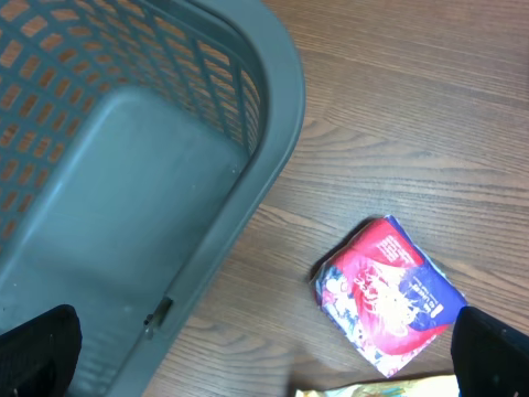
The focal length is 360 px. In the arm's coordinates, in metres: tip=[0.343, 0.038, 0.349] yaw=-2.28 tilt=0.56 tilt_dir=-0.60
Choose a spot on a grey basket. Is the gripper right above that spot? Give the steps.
Grey basket: pixel (106, 110)
Spot straight below the gripper: (276, 255)
Error right in the image ≈ -0.218 m
Error up in the image ≈ 0.180 m
Image right, in the arm's axes = (cos(yaw), sin(yaw)) = (cos(-2.28), sin(-2.28)) = (-0.651, -0.759)
Image up, in the arm's axes = (-sin(yaw), cos(yaw)) = (0.759, -0.651)
Move = error right × image right + error up × image up = -0.218 × (-0.651, -0.759) + 0.180 × (0.759, -0.651) = (0.279, 0.048) m
Goal = tip + move = (0.343, 0.038) + (0.279, 0.048) = (0.622, 0.086) m
Length of the move = √(0.279² + 0.048²) = 0.283 m
Lined up (within 0.02 m)? 0.283 ≥ 0.02, so no
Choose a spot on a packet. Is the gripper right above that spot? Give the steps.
Packet: pixel (387, 297)
Spot straight below the gripper: (276, 255)
Error right in the image ≈ 0.118 m
Error up in the image ≈ -0.038 m
Image right, in the arm's axes = (cos(yaw), sin(yaw)) = (cos(-2.28), sin(-2.28)) = (-0.651, -0.759)
Image up, in the arm's axes = (-sin(yaw), cos(yaw)) = (0.759, -0.651)
Move = error right × image right + error up × image up = 0.118 × (-0.651, -0.759) + (-0.038) × (0.759, -0.651) = (-0.106, -0.065) m
Goal = tip + move = (0.343, 0.038) + (-0.106, -0.065) = (0.237, -0.027) m
Length of the move = √((-0.106)² + (-0.065)²) = 0.124 m
Lined up (within 0.02 m)? 0.124 ≥ 0.02, so no
